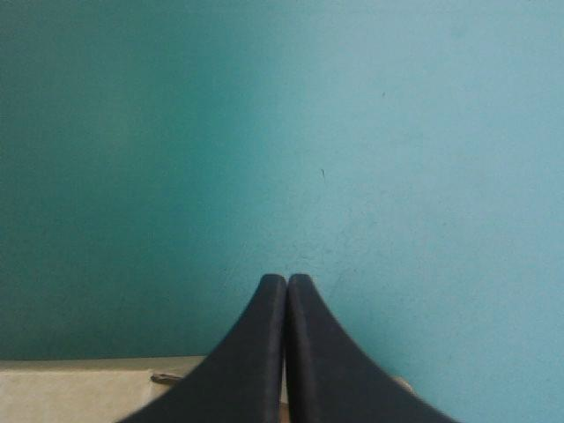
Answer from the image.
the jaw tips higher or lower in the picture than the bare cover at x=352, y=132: lower
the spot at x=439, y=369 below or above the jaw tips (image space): below
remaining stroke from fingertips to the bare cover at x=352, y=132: 0.271 metres
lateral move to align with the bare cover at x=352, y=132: right: 0.061 metres
